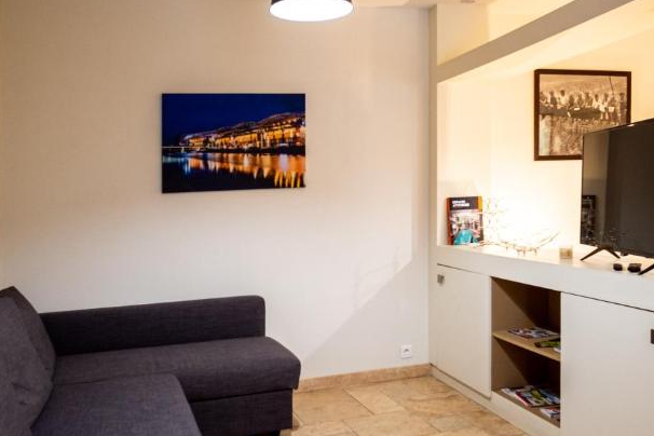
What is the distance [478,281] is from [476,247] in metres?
0.37

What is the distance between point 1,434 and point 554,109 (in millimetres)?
4232

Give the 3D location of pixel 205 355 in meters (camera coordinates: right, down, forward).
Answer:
(-0.66, 0.75, 3.71)

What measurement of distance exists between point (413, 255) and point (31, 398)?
9.26ft

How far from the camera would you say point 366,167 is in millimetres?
4724

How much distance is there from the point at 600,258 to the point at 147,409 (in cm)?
234

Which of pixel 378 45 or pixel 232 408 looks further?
pixel 378 45

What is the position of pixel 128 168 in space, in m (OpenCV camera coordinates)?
(-1.22, -0.30, 4.32)

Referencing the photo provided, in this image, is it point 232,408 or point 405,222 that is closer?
point 232,408

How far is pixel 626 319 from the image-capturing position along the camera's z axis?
2.79 meters

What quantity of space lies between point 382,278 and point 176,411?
222 cm

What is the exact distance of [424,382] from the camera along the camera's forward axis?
15.4 feet

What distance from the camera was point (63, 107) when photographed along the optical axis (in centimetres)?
422

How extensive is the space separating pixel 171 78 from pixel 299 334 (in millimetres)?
1849

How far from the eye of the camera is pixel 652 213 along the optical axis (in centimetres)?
285

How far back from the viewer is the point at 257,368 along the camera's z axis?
359 cm

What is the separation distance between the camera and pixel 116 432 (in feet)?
8.34

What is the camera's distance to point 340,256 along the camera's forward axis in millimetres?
4674

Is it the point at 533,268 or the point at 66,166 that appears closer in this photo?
the point at 533,268

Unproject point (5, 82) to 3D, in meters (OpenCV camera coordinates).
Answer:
(-1.87, -0.79, 4.12)

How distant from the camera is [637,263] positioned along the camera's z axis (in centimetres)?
290
